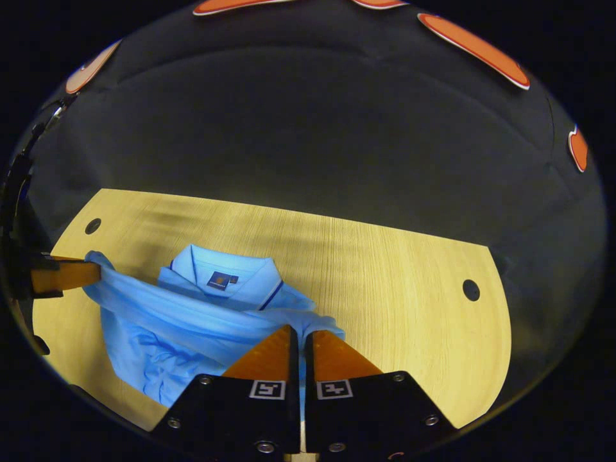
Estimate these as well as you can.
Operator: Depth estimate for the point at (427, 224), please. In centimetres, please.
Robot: Depth: 38.9 cm.
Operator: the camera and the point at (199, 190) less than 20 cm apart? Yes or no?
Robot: no
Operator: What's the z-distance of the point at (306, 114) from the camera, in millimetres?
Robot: Somewhere near 222 mm.
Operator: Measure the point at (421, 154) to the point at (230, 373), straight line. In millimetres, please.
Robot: They're about 337 mm apart.
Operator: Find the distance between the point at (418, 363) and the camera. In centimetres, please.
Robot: I'd estimate 21.4 cm.
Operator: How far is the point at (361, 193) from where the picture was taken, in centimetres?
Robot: Depth: 34.2 cm.
